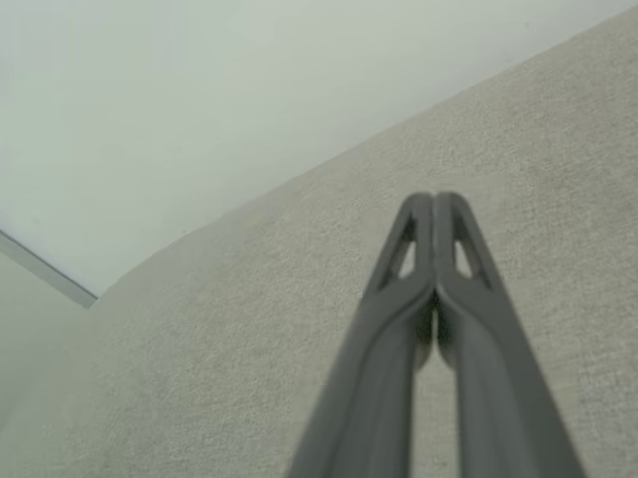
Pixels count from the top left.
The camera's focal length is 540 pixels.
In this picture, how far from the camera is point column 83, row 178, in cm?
98.4
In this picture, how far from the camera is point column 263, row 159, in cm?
82.2
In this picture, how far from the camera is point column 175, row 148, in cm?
86.4
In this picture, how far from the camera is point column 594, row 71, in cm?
33.9
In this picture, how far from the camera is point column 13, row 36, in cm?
81.1
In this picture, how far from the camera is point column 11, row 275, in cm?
121.9
